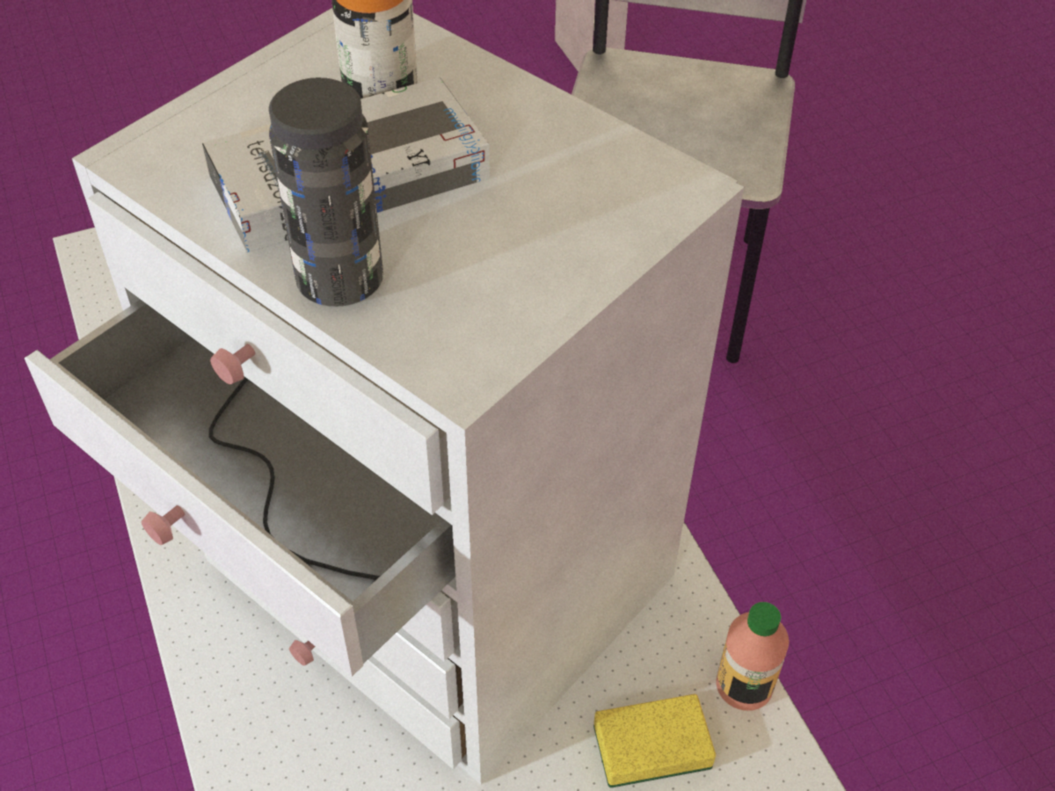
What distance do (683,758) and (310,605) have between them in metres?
0.485

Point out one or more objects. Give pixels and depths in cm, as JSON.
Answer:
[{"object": "bottle", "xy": [753, 657], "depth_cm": 120.3}]

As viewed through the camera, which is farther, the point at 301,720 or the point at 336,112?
the point at 301,720

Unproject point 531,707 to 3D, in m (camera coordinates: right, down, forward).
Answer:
(0.004, 0.303, 1.223)

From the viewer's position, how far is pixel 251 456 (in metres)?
1.055

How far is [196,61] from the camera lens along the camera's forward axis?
11.087ft

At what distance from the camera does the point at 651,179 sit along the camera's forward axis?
3.178 ft

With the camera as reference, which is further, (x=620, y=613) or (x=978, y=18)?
(x=978, y=18)

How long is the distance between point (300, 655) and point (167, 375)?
1.022 feet

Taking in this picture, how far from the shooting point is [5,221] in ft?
9.705

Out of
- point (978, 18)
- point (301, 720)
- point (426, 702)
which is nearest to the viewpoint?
point (426, 702)

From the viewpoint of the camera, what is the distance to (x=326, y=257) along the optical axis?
32.82 inches

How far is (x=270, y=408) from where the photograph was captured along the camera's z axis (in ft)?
3.574

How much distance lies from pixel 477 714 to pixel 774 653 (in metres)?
0.297

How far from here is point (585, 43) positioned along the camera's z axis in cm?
325.7

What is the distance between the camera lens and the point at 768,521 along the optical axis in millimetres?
2425

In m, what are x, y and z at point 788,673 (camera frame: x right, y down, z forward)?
(0.458, 0.489, 2.215)

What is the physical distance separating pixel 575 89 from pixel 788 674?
1.214 metres
